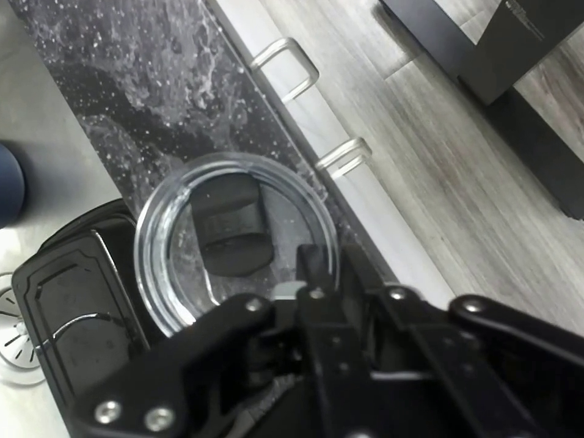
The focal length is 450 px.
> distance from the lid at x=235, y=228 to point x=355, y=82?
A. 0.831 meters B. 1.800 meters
A.
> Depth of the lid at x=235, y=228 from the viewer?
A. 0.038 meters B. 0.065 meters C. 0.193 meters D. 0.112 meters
C.
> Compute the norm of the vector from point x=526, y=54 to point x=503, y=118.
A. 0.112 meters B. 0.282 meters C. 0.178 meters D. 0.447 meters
B.
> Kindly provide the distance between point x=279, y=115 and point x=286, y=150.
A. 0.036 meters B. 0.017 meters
B.
